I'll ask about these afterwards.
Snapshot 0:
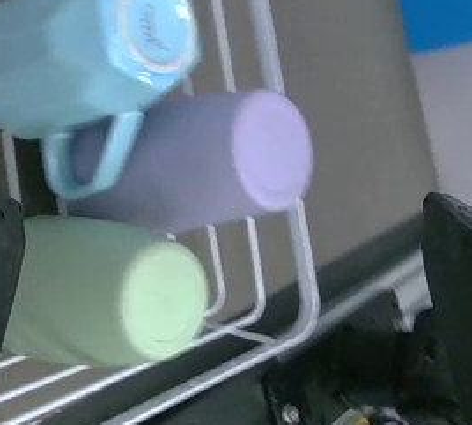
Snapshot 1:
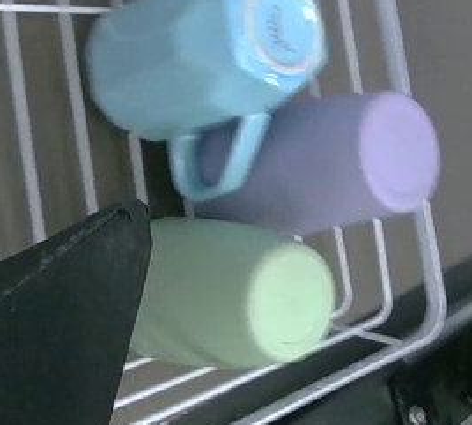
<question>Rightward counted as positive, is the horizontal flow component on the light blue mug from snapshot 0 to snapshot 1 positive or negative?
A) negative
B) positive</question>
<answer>B</answer>
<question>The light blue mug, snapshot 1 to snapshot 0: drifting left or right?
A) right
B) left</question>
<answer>B</answer>
